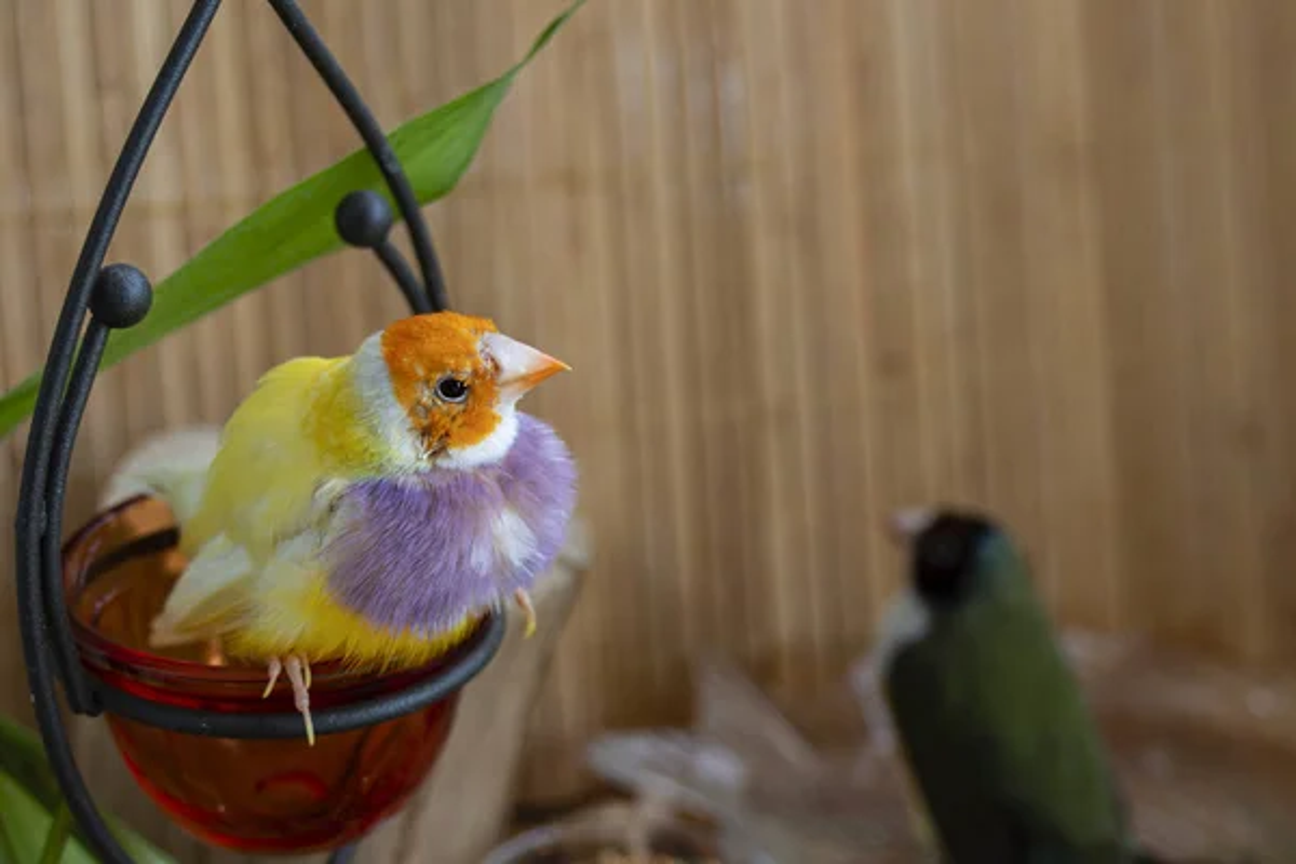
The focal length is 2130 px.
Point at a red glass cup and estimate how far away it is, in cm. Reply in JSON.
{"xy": [201, 679], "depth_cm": 32.1}
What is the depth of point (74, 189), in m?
0.448
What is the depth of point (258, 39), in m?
0.474
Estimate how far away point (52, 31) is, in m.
0.440
